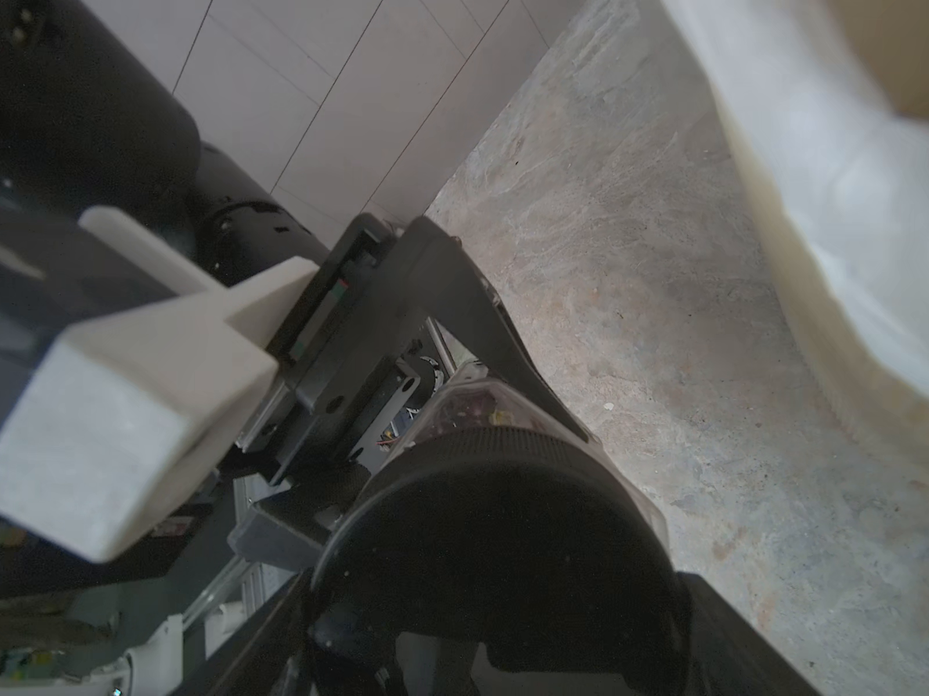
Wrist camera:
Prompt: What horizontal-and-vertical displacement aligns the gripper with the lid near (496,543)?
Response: left 0.0 inches, up 0.9 inches

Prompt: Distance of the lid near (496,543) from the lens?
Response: 3.1 inches

